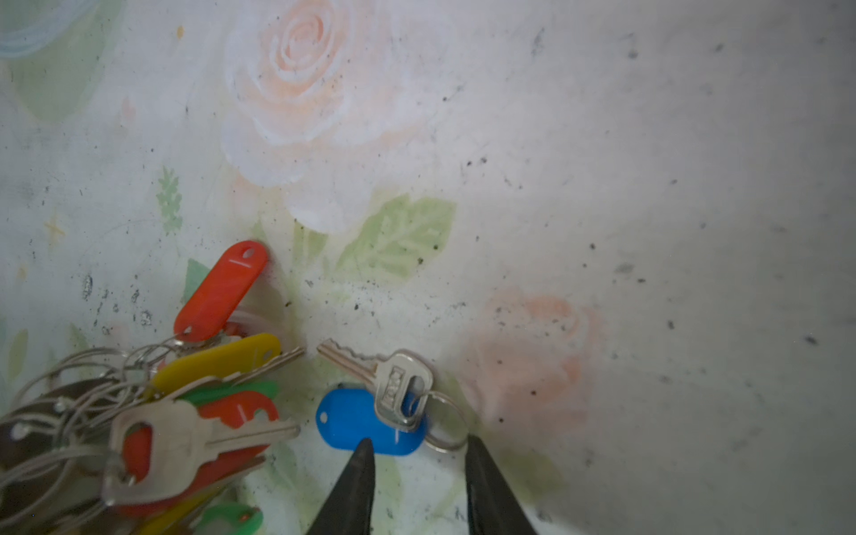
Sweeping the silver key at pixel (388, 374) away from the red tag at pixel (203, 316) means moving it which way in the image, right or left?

Right.

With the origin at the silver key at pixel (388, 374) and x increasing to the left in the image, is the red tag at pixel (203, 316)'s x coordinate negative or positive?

Positive.

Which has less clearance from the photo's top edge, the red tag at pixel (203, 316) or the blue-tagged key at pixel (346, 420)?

The red tag.

